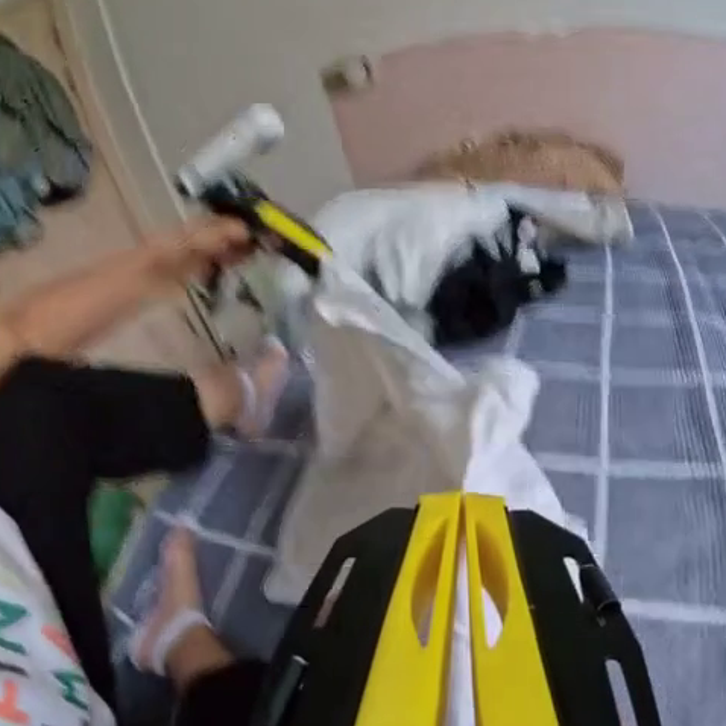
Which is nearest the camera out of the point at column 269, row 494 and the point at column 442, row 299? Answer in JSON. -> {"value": "point at column 269, row 494"}
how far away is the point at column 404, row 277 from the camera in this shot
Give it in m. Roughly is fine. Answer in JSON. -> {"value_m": 0.82}
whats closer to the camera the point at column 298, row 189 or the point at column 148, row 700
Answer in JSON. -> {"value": "point at column 148, row 700"}
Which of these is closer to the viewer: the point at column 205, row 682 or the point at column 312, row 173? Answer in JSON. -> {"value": "point at column 205, row 682"}
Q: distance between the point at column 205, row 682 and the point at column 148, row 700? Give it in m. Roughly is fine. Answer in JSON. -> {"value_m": 0.20}
